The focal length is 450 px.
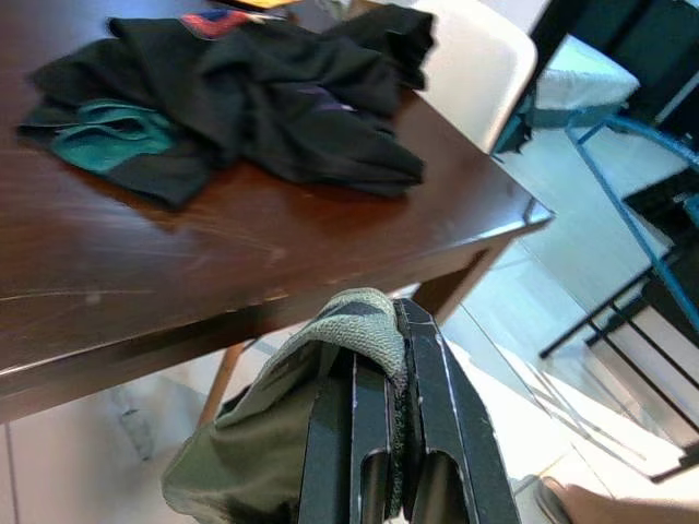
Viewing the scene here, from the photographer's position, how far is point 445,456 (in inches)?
2.55

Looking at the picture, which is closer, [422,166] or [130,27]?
[130,27]

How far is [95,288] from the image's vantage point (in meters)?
0.237

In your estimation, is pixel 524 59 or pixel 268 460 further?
pixel 524 59

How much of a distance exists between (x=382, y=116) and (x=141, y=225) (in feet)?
0.879

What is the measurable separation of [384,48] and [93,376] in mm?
417

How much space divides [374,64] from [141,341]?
0.326m

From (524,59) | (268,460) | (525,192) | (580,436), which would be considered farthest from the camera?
(580,436)

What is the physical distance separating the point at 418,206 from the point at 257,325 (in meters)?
0.189

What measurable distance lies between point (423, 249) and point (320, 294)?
104 millimetres

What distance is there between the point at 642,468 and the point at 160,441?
4.119 ft

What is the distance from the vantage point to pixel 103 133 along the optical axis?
0.308m

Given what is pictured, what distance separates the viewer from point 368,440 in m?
0.067

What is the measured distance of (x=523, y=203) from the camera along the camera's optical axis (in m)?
0.488

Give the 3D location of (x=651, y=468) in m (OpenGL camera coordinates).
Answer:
(0.839, -0.576, -1.241)

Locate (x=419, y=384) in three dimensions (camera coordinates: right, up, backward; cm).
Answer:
(1.1, -2.0, -7.4)

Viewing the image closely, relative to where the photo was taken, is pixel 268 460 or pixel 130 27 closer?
pixel 268 460

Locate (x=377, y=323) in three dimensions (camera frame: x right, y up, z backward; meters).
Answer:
(0.005, -0.012, -0.084)

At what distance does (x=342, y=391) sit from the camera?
0.076m

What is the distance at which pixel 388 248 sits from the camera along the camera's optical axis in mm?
347

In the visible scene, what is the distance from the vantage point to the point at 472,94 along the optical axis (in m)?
0.677

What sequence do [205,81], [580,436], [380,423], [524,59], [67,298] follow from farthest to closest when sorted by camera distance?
[580,436]
[524,59]
[205,81]
[67,298]
[380,423]

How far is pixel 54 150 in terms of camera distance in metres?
0.287
